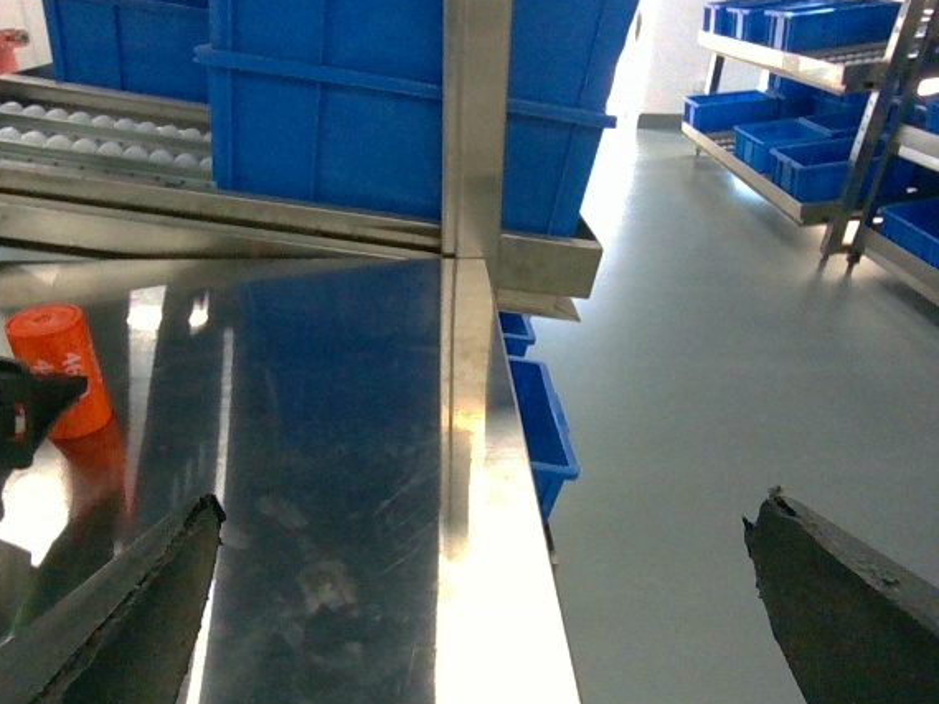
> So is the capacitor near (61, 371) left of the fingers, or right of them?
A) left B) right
A)
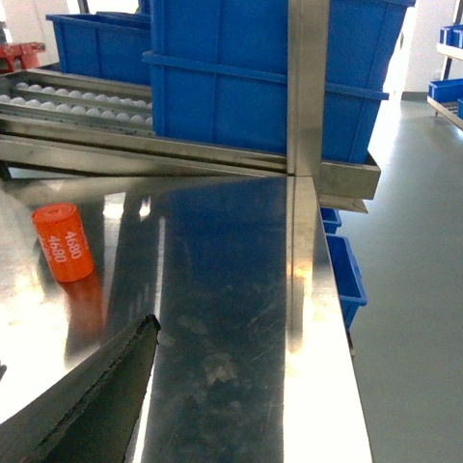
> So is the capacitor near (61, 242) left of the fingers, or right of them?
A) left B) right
A)
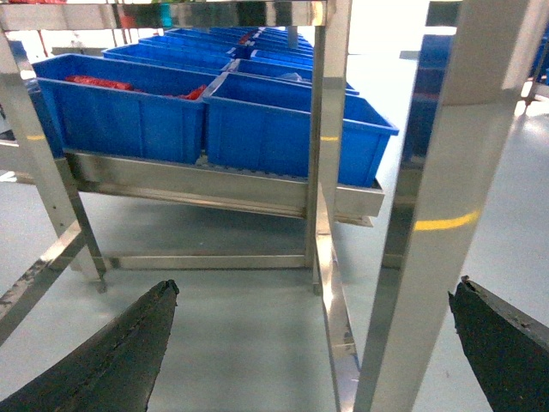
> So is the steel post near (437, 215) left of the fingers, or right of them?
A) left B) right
B)
